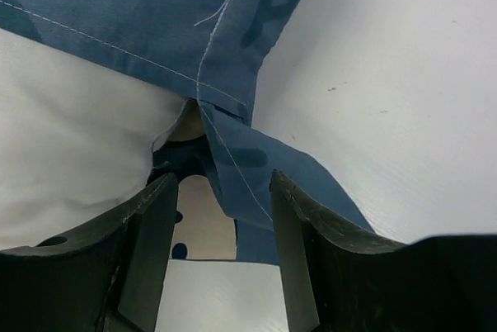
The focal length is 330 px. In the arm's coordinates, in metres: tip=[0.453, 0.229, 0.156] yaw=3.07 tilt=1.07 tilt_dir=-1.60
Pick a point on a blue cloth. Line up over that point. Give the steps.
Blue cloth: at (185, 14)
Spot straight below the gripper: (232, 183)
Gap right in the picture ≈ -0.014 m
Gap up in the picture ≈ 0.072 m
Picture right, in the arm's axes = (cos(yaw), sin(yaw)) = (cos(3.07), sin(3.07)) = (-0.997, 0.072)
Picture up, in the arm's axes = (-sin(yaw), cos(yaw)) = (-0.072, -0.997)
Move = gap right · picture right + gap up · picture up = -0.014 · (-0.997, 0.072) + 0.072 · (-0.072, -0.997) = (0.009, -0.073) m
Goal = tip + move = (0.453, 0.229) + (0.009, -0.073) = (0.462, 0.156) m
Length of the move = √(0.009² + (-0.073)²) = 0.074 m
Already lined up (within 0.02 m)? 0.074 ≥ 0.02, so no
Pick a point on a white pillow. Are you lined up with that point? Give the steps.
White pillow: at (65, 129)
Spot straight below the gripper: (232, 183)
Gap right in the picture ≈ -0.065 m
Gap up in the picture ≈ 0.020 m
Picture right, in the arm's axes = (cos(yaw), sin(yaw)) = (cos(3.07), sin(3.07)) = (-0.997, 0.072)
Picture up, in the arm's axes = (-sin(yaw), cos(yaw)) = (-0.072, -0.997)
Move = gap right · picture right + gap up · picture up = -0.065 · (-0.997, 0.072) + 0.020 · (-0.072, -0.997) = (0.063, -0.025) m
Goal = tip + move = (0.453, 0.229) + (0.063, -0.025) = (0.516, 0.204) m
Length of the move = √(0.063² + (-0.025)²) = 0.068 m
Lined up (within 0.02 m)? 0.068 ≥ 0.02, so no
